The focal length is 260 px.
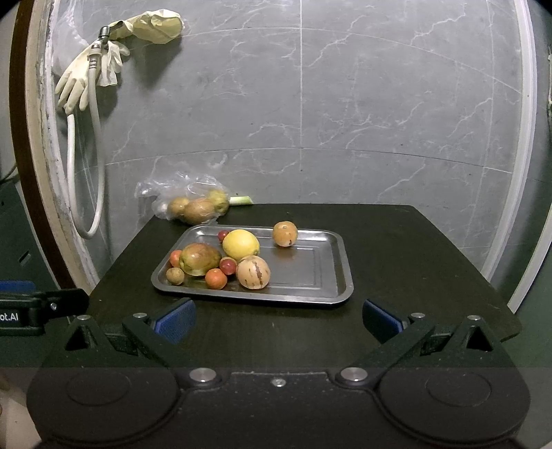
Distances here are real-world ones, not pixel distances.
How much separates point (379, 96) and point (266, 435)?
666 mm

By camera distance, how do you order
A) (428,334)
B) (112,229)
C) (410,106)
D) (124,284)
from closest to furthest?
1. (428,334)
2. (124,284)
3. (410,106)
4. (112,229)

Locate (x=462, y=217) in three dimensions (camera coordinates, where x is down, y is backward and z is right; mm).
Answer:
(-77, -692, 589)

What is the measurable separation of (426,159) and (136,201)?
81.0cm

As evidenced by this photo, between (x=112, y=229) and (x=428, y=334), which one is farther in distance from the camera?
(x=112, y=229)

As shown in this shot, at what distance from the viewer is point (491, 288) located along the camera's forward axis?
34.9cm

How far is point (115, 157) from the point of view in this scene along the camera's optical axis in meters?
0.570

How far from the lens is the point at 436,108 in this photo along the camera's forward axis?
1.743 feet

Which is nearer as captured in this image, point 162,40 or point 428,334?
point 428,334

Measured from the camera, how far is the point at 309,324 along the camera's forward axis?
1.048 feet

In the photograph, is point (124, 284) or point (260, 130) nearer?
point (124, 284)

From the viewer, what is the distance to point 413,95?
0.518 metres

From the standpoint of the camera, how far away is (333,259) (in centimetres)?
43.6

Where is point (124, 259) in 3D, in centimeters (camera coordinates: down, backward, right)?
(3.6, -43.2, -29.9)

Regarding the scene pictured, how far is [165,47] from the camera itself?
44.2 centimetres

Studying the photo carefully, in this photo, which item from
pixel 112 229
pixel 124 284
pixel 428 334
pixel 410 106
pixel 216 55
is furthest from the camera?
pixel 112 229

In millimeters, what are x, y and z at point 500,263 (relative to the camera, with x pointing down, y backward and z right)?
(91, -775, 895)

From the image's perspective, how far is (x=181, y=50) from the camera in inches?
17.80

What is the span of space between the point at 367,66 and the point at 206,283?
58.2 cm

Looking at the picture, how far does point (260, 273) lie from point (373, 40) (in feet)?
1.926

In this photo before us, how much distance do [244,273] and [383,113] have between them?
0.505m

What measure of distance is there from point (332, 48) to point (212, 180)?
1.387 feet

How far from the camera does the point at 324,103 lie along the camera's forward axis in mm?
536
